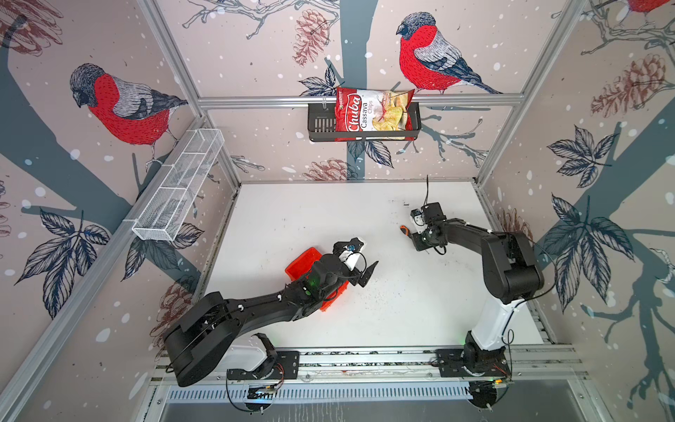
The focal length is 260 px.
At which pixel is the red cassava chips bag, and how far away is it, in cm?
(357, 110), 89.2 cm
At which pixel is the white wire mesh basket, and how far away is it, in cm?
(160, 219), 70.7 cm
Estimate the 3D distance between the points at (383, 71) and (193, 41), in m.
0.623
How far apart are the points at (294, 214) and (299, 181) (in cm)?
22.0
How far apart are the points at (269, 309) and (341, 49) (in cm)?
81.2
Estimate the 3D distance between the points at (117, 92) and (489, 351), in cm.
113.8
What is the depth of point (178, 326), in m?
0.448
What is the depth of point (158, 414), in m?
0.687
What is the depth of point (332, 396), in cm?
70.5
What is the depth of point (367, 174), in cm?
124.1
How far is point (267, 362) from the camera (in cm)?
65.0
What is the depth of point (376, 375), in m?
0.733
